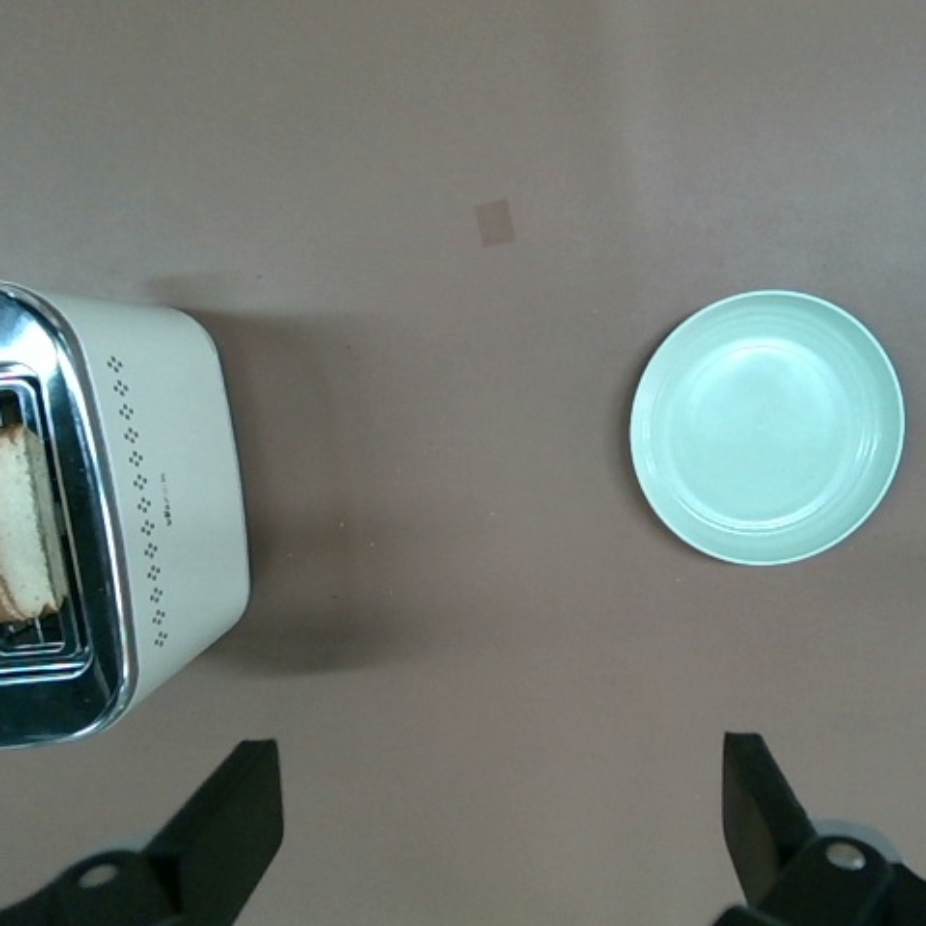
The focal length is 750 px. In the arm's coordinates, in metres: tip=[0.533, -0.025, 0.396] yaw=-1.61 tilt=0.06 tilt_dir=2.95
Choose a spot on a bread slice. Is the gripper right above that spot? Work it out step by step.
Bread slice: at (10, 554)
Going straight down, the gripper lands at: (546, 472)
Offset right in the image ≈ -0.267 m
Offset up in the image ≈ -0.007 m
Image right, in the arm's axes = (cos(yaw), sin(yaw)) = (cos(-1.61), sin(-1.61)) = (-0.039, -0.999)
Image up, in the arm's axes = (-sin(yaw), cos(yaw)) = (0.999, -0.039)
Move = offset right * image right + offset up * image up = -0.267 * (-0.039, -0.999) + (-0.007) * (0.999, -0.039) = (0.003, 0.267) m
New position = tip + move = (0.533, -0.025) + (0.003, 0.267) = (0.536, 0.242) m
Distance to move = sqrt(0.003^2 + 0.267^2) = 0.267 m
Lined up (within 0.02 m)? 0.267 >= 0.02, so no
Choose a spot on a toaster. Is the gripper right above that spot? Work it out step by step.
Toaster: at (112, 381)
Going straight down, the gripper lands at: (546, 472)
Offset right in the image ≈ -0.231 m
Offset up in the image ≈ 0.078 m
Image right, in the arm's axes = (cos(yaw), sin(yaw)) = (cos(-1.61), sin(-1.61)) = (-0.039, -0.999)
Image up, in the arm's axes = (-sin(yaw), cos(yaw)) = (0.999, -0.039)
Move = offset right * image right + offset up * image up = -0.231 * (-0.039, -0.999) + 0.078 * (0.999, -0.039) = (0.087, 0.228) m
New position = tip + move = (0.533, -0.025) + (0.087, 0.228) = (0.620, 0.203) m
Distance to move = sqrt(0.087^2 + 0.228^2) = 0.244 m
Lined up (within 0.02 m)? 0.244 >= 0.02, so no
